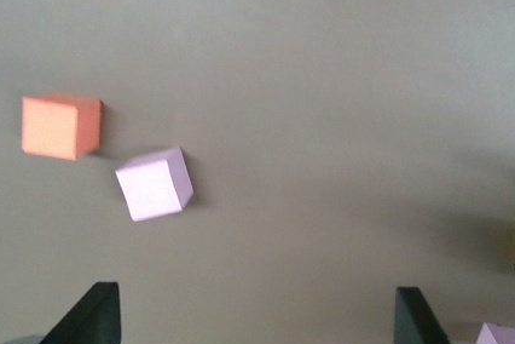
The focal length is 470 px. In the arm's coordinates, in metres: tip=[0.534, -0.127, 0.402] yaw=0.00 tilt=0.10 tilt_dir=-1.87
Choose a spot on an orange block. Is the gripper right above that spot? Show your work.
Orange block: pixel (62, 122)
Where the gripper would land: (289, 123)
Error right in the picture ≈ -0.247 m
Error up in the picture ≈ 0.013 m
Picture right, in the arm's axes = (cos(yaw), sin(yaw)) = (cos(0.00), sin(0.00)) = (1.000, 0.000)
Picture up, in the arm's axes = (-sin(yaw), cos(yaw)) = (0.000, 1.000)
Move = error right × picture right + error up × picture up = -0.247 × (1.000, 0.000) + 0.013 × (0.000, 1.000) = (-0.247, 0.013) m
Goal = tip + move = (0.534, -0.127) + (-0.247, 0.013) = (0.287, -0.114) m
Length of the move = √((-0.247)² + 0.013²) = 0.247 m
Lined up (within 0.02 m)? 0.247 ≥ 0.02, so no
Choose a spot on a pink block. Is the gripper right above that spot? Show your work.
Pink block: pixel (156, 185)
Where the gripper would land: (289, 123)
Error right in the picture ≈ -0.147 m
Error up in the picture ≈ -0.059 m
Picture right, in the arm's axes = (cos(yaw), sin(yaw)) = (cos(0.00), sin(0.00)) = (1.000, 0.000)
Picture up, in the arm's axes = (-sin(yaw), cos(yaw)) = (0.000, 1.000)
Move = error right × picture right + error up × picture up = -0.147 × (1.000, 0.000) + (-0.059) × (0.000, 1.000) = (-0.147, -0.059) m
Goal = tip + move = (0.534, -0.127) + (-0.147, -0.059) = (0.387, -0.186) m
Length of the move = √((-0.147)² + (-0.059)²) = 0.158 m
Lined up (within 0.02 m)? 0.158 ≥ 0.02, so no
